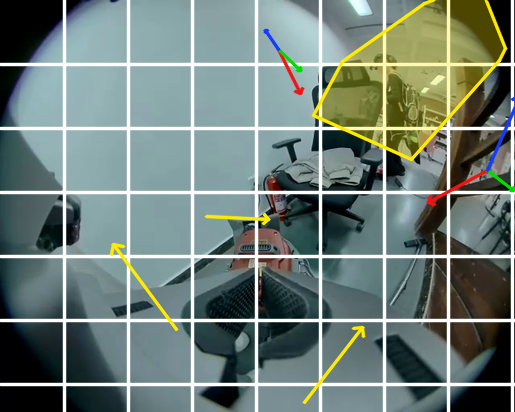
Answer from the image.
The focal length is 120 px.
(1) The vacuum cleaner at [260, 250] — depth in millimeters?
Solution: 396 mm.
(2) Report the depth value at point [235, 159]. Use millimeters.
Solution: 791 mm.
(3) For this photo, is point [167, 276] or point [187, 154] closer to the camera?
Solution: Point [187, 154].
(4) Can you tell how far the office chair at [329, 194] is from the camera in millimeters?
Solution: 588 mm.
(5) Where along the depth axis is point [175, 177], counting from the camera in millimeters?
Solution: 609 mm.
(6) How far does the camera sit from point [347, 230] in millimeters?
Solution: 893 mm.
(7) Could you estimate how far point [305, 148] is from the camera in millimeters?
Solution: 1148 mm.
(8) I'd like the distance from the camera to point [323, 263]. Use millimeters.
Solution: 763 mm.
